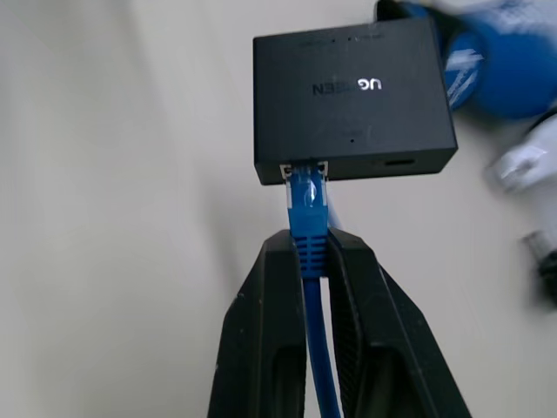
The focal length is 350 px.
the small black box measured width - 53 mm
